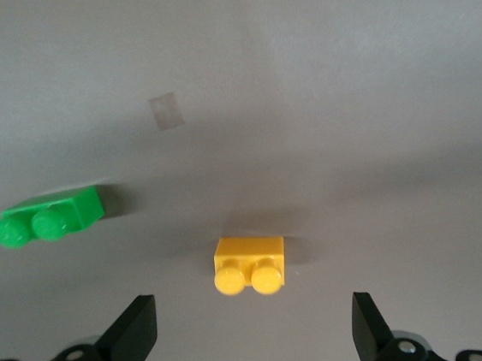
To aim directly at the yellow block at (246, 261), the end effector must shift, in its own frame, down.
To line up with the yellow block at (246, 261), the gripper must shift left.
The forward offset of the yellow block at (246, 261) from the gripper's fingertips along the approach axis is 0.130 metres.
